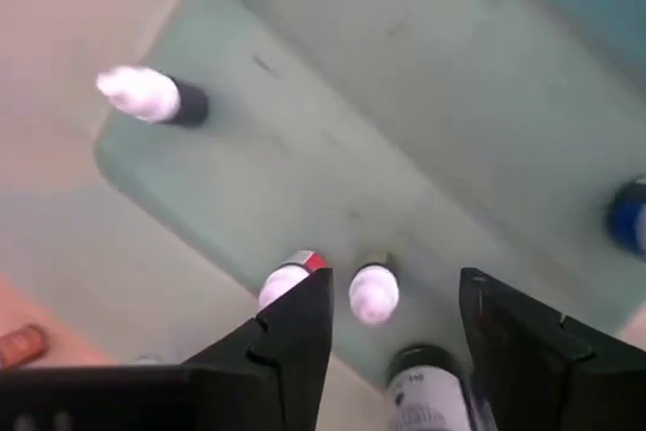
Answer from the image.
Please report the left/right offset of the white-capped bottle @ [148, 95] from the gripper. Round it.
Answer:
8cm to the left
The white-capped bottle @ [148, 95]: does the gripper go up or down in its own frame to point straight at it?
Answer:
up
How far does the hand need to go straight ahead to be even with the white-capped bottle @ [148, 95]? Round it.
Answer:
4cm
